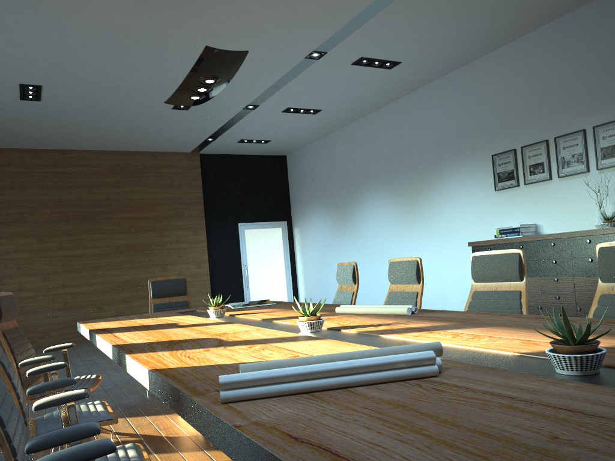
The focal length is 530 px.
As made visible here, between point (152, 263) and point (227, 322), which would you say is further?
point (152, 263)

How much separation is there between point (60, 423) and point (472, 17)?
5.66 m

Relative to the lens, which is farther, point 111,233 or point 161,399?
point 111,233

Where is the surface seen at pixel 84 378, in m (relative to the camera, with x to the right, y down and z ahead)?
(-1.66, 0.92, 3.97)

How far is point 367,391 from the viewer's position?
1.38 meters

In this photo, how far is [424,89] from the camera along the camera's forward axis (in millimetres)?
8188

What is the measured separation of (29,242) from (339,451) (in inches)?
405

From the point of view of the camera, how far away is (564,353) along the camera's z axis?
1.40 meters

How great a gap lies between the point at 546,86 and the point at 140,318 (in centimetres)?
528

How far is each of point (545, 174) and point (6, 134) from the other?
27.3ft

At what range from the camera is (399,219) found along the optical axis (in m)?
8.95

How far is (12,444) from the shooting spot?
1.71 meters

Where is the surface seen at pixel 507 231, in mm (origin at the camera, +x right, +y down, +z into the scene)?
(2481, -293, 6589)

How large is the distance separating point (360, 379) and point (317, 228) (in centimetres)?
1006

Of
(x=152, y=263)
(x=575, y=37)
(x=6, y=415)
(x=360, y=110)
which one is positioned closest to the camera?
(x=6, y=415)

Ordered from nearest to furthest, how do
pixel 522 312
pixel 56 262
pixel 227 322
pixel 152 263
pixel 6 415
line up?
pixel 6 415
pixel 522 312
pixel 227 322
pixel 56 262
pixel 152 263

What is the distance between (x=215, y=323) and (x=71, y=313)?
7.68 m

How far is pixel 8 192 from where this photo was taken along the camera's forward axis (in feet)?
31.8

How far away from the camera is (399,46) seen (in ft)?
21.6

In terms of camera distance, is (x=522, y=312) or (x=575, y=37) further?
(x=575, y=37)

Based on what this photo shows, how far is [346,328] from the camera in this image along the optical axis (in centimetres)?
269

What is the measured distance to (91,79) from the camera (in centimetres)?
678

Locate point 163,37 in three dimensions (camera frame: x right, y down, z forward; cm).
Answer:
(-156, -236, 576)
